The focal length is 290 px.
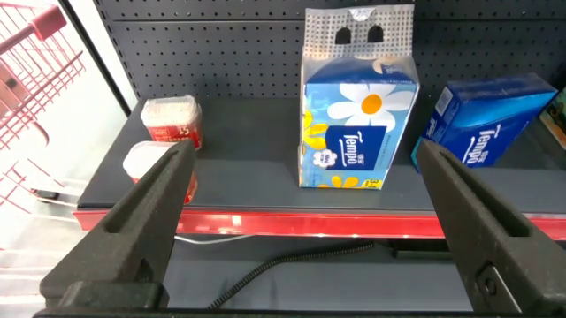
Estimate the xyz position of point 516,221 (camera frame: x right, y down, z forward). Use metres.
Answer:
(0.066, 0.018, 0.083)

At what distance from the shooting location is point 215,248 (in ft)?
2.713

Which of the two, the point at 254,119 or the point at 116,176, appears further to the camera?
the point at 254,119

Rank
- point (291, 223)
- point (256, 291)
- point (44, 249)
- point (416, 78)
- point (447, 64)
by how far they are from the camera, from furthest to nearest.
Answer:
point (44, 249) > point (256, 291) > point (447, 64) > point (291, 223) > point (416, 78)

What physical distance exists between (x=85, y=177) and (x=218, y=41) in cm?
92.2

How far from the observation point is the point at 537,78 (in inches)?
16.93

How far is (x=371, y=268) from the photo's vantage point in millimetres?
775

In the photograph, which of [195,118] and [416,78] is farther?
[195,118]

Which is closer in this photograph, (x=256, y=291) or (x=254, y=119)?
(x=254, y=119)

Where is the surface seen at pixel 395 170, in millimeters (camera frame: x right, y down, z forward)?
(195, 21, 508)

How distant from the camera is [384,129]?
0.382 m

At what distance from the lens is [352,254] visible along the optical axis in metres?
0.800

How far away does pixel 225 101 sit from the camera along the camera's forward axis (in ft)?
2.125

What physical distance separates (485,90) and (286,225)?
34.7 cm

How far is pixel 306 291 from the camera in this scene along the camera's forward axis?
0.744m

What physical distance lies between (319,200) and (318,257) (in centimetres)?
39.2

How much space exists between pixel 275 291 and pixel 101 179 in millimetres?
490

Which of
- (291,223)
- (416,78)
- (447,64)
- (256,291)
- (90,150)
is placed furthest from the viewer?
(90,150)

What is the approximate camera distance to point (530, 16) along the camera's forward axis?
52.3 cm

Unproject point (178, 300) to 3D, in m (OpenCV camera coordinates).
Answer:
(-0.269, 0.363, 0.743)

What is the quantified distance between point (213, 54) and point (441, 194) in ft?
1.827

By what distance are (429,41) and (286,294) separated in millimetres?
658

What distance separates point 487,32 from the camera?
0.542m
